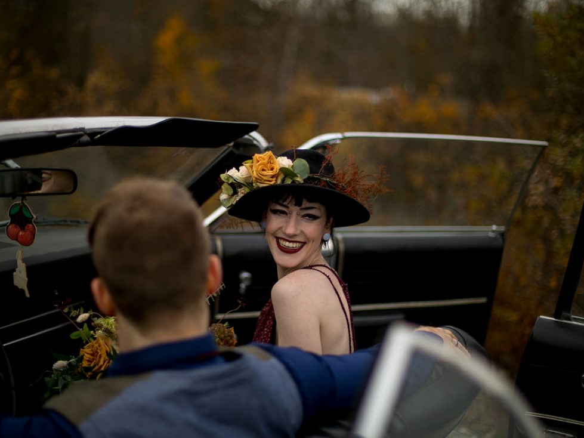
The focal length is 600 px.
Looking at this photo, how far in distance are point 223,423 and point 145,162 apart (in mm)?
2215

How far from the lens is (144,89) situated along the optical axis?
43.2 feet

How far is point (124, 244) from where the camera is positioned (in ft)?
4.14

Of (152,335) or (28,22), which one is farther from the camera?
(28,22)

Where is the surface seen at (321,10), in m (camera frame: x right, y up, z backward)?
(0.78, 5.58, -15.99)

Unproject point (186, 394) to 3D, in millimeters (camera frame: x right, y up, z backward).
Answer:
(-218, -362, -1234)

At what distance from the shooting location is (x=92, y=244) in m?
1.35

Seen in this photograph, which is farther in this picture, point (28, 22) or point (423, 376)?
point (28, 22)

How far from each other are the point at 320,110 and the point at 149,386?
40.6 ft

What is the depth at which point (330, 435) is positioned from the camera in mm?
1503

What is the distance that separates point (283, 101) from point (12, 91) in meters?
6.45

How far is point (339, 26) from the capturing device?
16360 mm

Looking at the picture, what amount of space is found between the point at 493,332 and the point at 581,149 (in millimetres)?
1709

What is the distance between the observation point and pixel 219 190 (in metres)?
3.69

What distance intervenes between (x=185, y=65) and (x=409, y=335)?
13746 millimetres

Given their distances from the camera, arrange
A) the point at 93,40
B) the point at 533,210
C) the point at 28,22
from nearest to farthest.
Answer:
the point at 533,210, the point at 28,22, the point at 93,40

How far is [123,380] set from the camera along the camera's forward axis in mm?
1268

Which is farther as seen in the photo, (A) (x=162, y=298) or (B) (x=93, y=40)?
(B) (x=93, y=40)

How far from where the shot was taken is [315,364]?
5.04 ft

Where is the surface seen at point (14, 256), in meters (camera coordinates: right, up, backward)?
(-1.24, -0.17, -2.66)

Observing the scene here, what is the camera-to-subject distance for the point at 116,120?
8.00ft

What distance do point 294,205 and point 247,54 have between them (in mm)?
13029

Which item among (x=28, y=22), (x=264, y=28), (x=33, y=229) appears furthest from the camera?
(x=264, y=28)
